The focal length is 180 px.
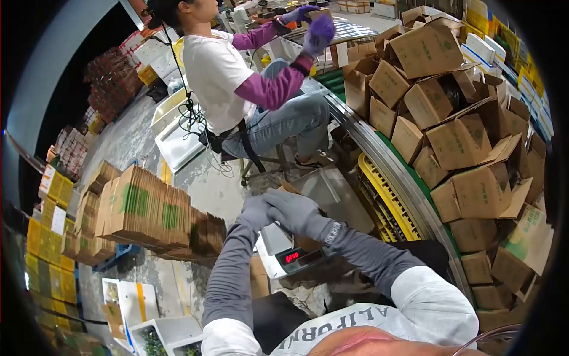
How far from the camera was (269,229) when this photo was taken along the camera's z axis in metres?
0.68

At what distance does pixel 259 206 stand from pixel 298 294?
1.755 feet

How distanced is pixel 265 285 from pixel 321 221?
54.9cm

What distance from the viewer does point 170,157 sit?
1216mm

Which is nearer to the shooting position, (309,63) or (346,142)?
(309,63)

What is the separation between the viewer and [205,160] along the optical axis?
121.6 centimetres

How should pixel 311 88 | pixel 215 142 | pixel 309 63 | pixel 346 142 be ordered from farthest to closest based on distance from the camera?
pixel 346 142 > pixel 215 142 > pixel 311 88 > pixel 309 63

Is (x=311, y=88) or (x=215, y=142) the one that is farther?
(x=215, y=142)

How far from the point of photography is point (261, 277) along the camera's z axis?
0.76 m

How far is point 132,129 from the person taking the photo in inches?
81.24

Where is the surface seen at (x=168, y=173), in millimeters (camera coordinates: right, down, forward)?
(-911, -79, 1281)

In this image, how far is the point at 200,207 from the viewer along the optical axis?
1.06 metres

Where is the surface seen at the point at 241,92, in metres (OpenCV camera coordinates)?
(-0.113, -0.261, 0.475)

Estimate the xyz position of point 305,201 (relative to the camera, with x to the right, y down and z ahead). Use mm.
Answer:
(57, 42, 418)

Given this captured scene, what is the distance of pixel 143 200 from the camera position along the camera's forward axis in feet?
1.47

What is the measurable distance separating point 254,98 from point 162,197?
448 mm

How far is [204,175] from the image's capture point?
1.15 metres

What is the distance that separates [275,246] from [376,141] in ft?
1.69

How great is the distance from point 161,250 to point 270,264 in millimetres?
484

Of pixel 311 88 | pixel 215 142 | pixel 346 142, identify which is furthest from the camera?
pixel 346 142

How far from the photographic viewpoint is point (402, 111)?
39.0 cm

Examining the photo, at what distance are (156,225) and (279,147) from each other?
2.576 ft
